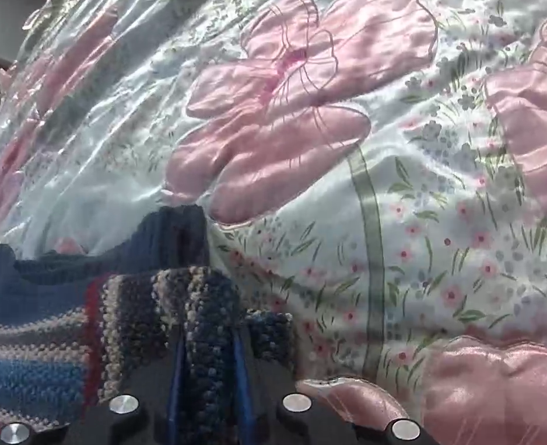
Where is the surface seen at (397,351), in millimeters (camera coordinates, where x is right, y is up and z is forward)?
(42, -41, 108)

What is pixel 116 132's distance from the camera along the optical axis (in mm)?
269

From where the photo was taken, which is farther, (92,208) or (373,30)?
(92,208)

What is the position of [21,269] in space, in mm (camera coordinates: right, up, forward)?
(-164, -29, 191)

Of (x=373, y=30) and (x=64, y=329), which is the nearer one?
(x=64, y=329)

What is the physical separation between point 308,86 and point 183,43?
153mm

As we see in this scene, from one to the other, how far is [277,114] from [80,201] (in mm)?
186

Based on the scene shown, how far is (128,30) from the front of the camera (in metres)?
0.321

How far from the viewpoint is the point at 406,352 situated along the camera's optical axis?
4.19 inches

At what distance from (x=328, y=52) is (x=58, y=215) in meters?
0.266

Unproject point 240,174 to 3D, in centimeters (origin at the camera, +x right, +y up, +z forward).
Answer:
(-1.6, 2.4, 18.2)

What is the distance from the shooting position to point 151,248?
152 millimetres

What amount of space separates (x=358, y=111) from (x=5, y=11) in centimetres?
176.3

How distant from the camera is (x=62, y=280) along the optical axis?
16.6 centimetres

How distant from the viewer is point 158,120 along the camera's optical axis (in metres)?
0.245

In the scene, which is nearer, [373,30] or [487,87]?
[487,87]

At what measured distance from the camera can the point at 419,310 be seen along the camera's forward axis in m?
0.109

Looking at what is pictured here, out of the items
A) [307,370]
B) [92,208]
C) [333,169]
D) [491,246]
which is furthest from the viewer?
[92,208]

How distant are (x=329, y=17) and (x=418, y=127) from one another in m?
0.100

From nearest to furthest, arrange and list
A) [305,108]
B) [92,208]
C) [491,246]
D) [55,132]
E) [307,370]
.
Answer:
[491,246] < [307,370] < [305,108] < [92,208] < [55,132]

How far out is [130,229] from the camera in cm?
21.1

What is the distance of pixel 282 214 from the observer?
15.8 cm

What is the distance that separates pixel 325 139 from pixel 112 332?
121 millimetres
